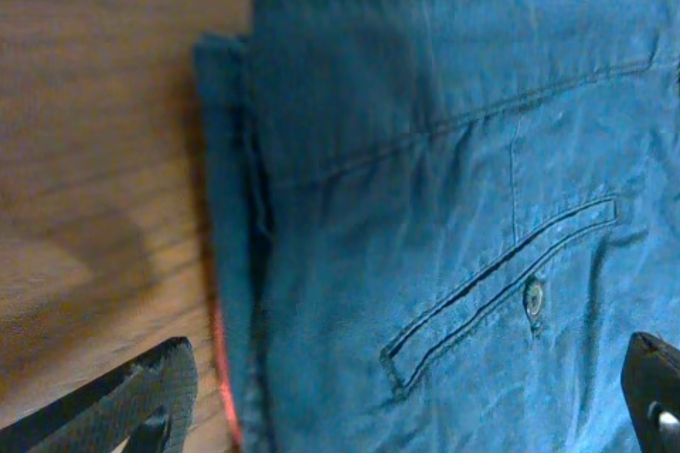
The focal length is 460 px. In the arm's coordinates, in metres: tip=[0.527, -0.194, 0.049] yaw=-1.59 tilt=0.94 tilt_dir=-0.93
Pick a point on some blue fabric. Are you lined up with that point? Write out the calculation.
Blue fabric: at (445, 128)
Spot straight below the gripper: (322, 351)
Error right in the image ≈ 0.034 m
Error up in the image ≈ 0.061 m
Image right, in the arm's axes = (cos(yaw), sin(yaw)) = (cos(-1.59), sin(-1.59)) = (-0.019, -1.000)
Image up, in the arm's axes = (-sin(yaw), cos(yaw)) = (1.000, -0.019)
Move = error right × image right + error up × image up = 0.034 × (-0.019, -1.000) + 0.061 × (1.000, -0.019) = (0.060, -0.035) m
Goal = tip + move = (0.527, -0.194) + (0.060, -0.035) = (0.587, -0.229) m
Distance to move = √(0.060² + (-0.035)²) = 0.069 m
Lined up (within 0.02 m)? 0.069 ≥ 0.02, so no
